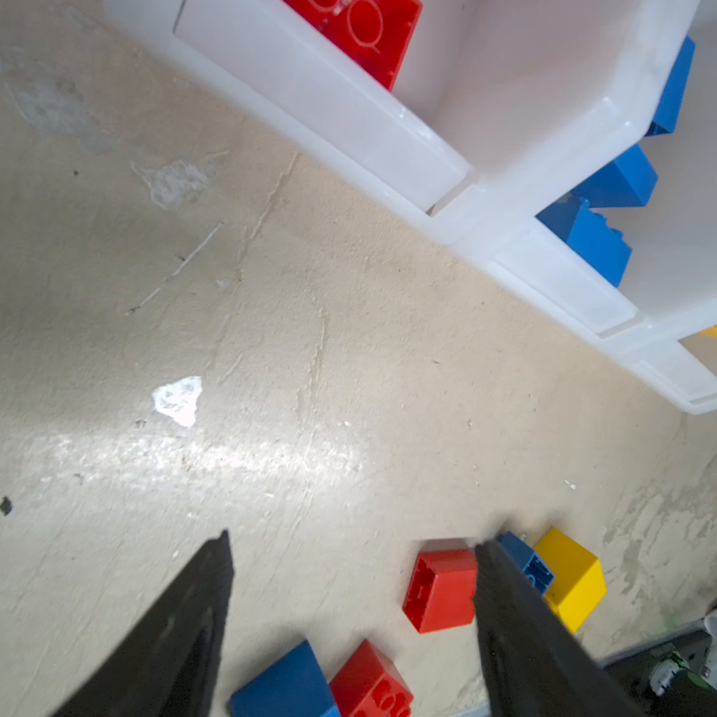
Question: If a laser dot intended for the yellow brick at pixel x=575, y=594 fell on the blue lego at pixel x=288, y=692, would the dot be off to the right or left of where it should be? Answer in JSON.
Answer: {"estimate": "left"}

Question: If y increases upward from the bottom of the image, is the y of the blue lego at pixel x=288, y=692 minus the y of the blue brick at pixel x=668, y=124 negative or positive? Answer in JSON.
Answer: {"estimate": "negative"}

Question: If the image is turned a quarter turn clockwise, does the small red lego at pixel x=440, y=594 end up lower or higher than the yellow brick at pixel x=575, y=594? Answer in JSON.
Answer: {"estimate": "higher"}

Question: If the small red lego at pixel x=440, y=594 started tipping sideways toward the blue lego at pixel x=288, y=692, which side of the small red lego at pixel x=440, y=594, left or right as the camera sees it, would need a brace? Answer in JSON.
Answer: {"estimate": "left"}

